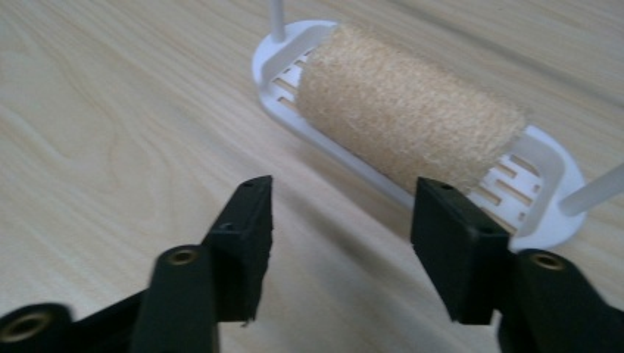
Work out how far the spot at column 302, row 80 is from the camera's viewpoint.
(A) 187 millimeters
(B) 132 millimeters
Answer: (B)
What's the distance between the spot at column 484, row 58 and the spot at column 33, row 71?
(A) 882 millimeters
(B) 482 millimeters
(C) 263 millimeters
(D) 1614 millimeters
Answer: (C)
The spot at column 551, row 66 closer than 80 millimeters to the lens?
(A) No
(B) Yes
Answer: (A)
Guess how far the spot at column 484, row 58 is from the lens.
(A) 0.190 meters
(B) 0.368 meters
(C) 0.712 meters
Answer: (A)
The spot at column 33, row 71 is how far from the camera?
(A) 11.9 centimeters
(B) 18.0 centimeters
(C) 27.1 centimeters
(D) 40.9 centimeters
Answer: (B)
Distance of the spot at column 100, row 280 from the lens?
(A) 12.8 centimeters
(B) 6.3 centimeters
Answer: (A)
